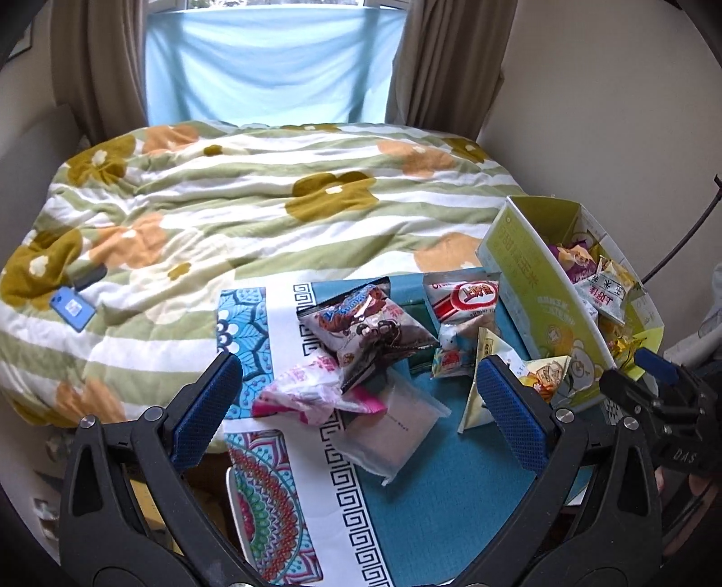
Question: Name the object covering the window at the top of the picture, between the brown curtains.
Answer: It is a light blue sheet of fabric hung across the window.

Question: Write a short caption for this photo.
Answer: Gripper jaws reach toward a pile of packets on a patterned mat, with a bed and a window behind.

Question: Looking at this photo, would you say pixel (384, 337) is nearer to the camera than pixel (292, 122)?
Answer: Yes

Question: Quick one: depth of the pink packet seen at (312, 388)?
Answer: The photo places the pink packet seen at (312, 388) at a depth of 24.4 cm.

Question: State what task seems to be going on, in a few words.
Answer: Moving snack packets to or from a box

